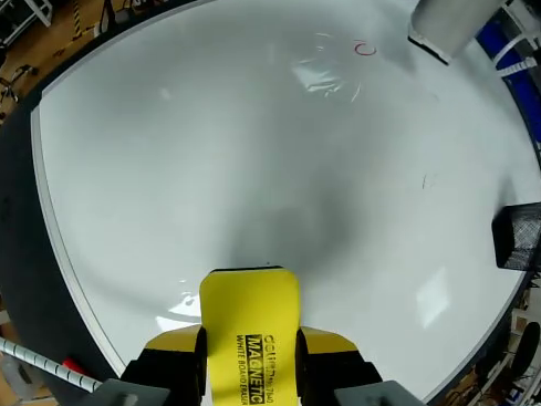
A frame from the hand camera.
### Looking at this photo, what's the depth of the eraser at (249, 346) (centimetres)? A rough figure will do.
10 cm

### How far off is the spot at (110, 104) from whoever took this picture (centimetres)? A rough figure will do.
17 cm

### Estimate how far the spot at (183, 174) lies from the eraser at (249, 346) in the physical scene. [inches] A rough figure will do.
5 in

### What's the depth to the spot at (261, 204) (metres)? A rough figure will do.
0.17 m

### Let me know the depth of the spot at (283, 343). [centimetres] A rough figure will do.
10 cm

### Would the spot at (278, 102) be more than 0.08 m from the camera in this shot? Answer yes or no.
yes

